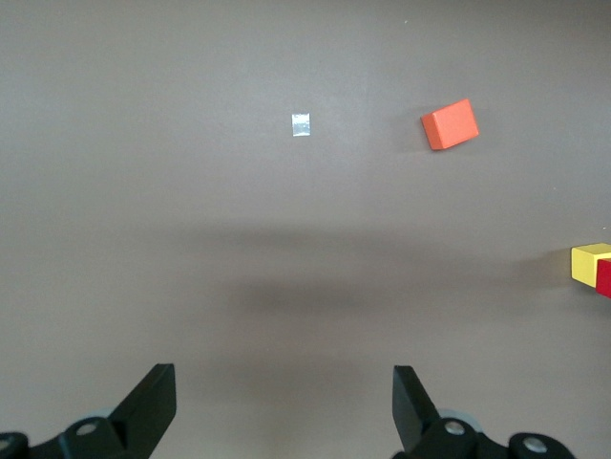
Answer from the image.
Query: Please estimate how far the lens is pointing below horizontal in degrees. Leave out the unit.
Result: 80
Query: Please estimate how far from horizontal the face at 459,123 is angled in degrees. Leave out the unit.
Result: 2
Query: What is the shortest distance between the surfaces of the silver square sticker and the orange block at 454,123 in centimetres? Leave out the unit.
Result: 15
